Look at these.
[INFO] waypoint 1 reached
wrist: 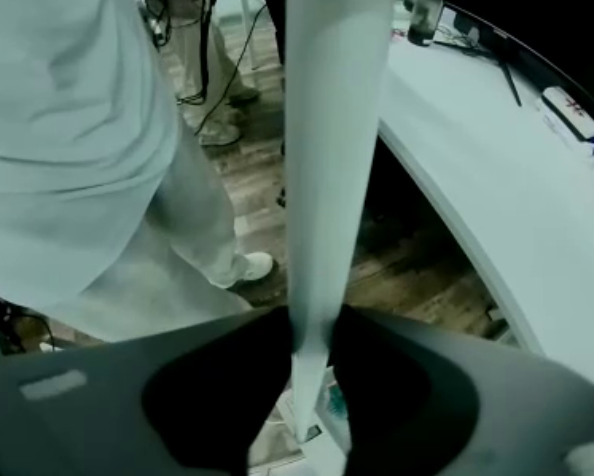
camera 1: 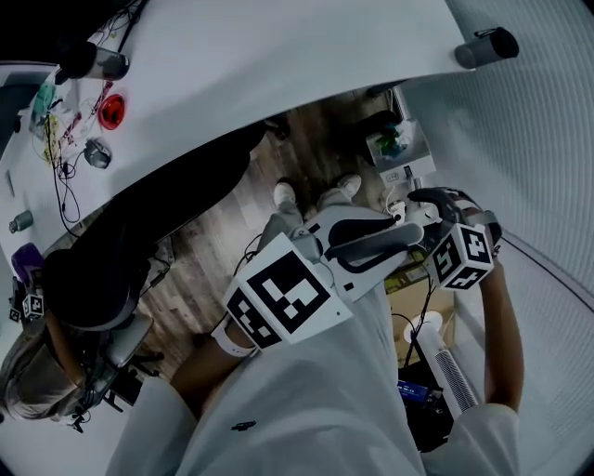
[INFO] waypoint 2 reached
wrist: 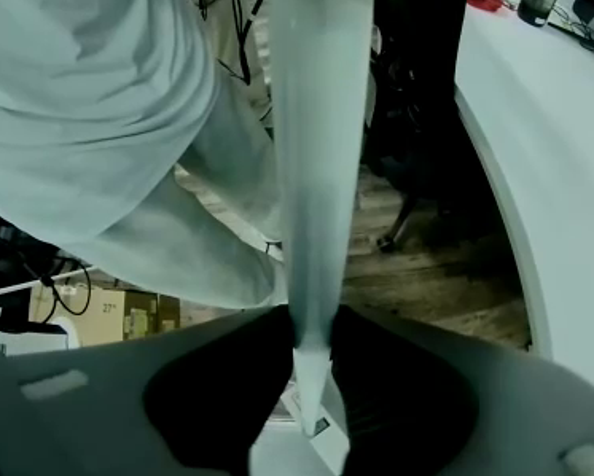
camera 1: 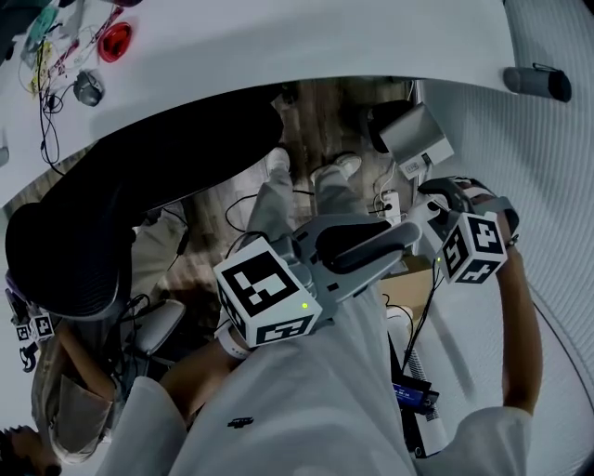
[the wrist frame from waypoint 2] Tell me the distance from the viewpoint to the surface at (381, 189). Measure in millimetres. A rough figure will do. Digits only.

1025

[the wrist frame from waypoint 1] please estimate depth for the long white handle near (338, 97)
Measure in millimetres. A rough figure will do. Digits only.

46

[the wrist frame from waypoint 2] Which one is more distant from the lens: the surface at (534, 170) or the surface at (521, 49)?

surface at (521, 49)

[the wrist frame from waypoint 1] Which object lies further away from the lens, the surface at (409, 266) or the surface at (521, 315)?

surface at (409, 266)

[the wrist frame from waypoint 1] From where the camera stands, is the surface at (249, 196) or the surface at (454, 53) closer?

surface at (454, 53)

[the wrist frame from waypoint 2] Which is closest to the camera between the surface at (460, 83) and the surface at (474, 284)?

surface at (460, 83)

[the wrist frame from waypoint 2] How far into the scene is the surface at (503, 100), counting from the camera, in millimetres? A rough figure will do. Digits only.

240

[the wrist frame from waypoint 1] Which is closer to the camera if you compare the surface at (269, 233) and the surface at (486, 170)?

surface at (486, 170)

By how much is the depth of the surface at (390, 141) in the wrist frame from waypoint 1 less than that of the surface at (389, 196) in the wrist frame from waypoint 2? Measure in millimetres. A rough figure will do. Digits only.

640

